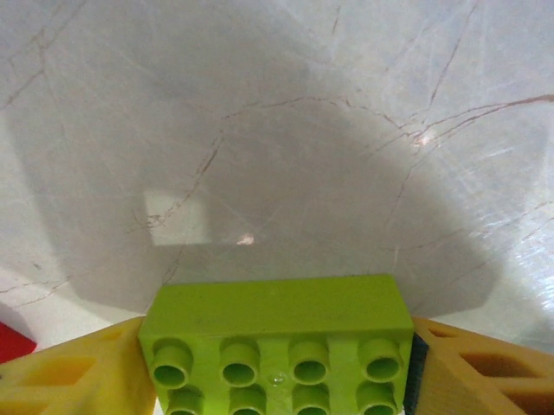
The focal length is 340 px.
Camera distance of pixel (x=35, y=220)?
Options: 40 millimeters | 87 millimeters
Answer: 87 millimeters
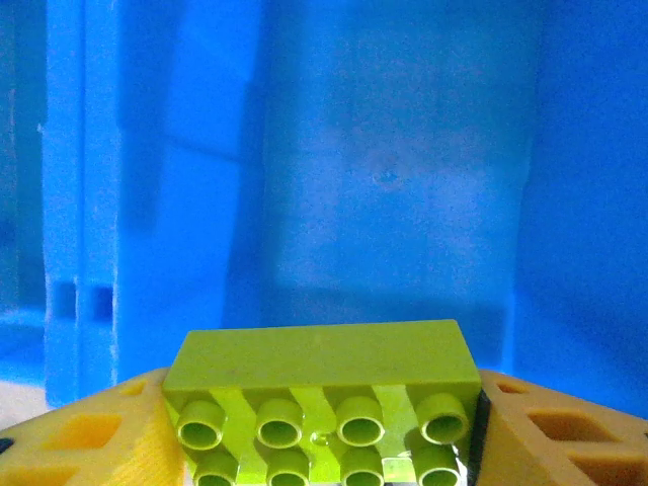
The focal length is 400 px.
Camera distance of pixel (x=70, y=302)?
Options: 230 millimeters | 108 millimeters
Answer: 108 millimeters
